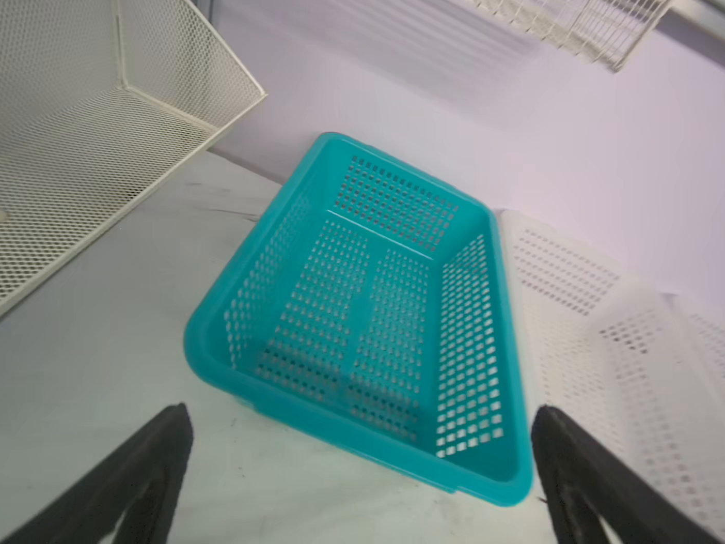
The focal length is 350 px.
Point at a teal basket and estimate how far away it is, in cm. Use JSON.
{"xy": [351, 321], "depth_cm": 40.3}
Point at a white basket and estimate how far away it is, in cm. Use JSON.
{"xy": [59, 77], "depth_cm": 25.7}
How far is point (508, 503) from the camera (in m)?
0.23
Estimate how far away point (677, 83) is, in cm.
38.9
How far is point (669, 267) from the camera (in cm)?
51.9
